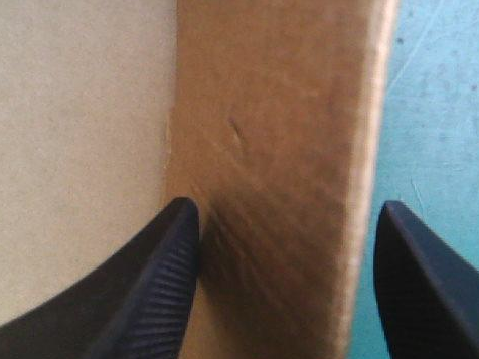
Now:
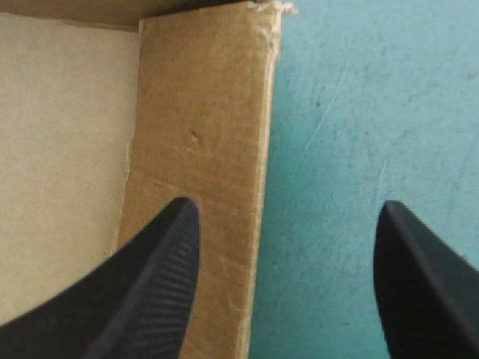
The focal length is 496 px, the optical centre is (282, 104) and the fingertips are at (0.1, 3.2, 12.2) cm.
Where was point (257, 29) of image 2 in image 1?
out of view
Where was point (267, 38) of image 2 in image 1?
out of view
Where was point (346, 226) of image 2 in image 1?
[430, 226]
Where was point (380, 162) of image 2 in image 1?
out of view
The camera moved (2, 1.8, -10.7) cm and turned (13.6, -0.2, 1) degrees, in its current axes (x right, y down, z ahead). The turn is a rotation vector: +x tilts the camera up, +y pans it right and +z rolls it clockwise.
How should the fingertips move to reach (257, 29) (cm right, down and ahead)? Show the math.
Match in image 1: out of view, so can't triangulate
Depth by eye ≈ 17.1 cm
Right of the camera = (x - centre x) × depth / focal length = (257 - 282) × 17.1 / 496 = -0.9 cm
Down from the camera = (y - centre y) × depth / focal length = (29 - 104) × 17.1 / 496 = -2.6 cm
From the fingertips = (right, down, depth) - fingertips = (-0.9, -2.6, 17.1) - (0.1, 3.2, 12.2) = (-1.0, -5.8, 4.9) cm
Between the fingers? no
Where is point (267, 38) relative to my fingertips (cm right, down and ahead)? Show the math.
Match in image 1: out of view, so can't triangulate
Depth by eye ≈ 16.6 cm
Right of the camera = (x - centre x) × depth / focal length = (267 - 282) × 16.6 / 496 = -0.5 cm
Down from the camera = (y - centre y) × depth / focal length = (38 - 104) × 16.6 / 496 = -2.2 cm
From the fingertips = (right, down, depth) - fingertips = (-0.5, -2.2, 16.6) - (0.1, 3.2, 12.2) = (-0.6, -5.4, 4.4) cm
Between the fingers? no
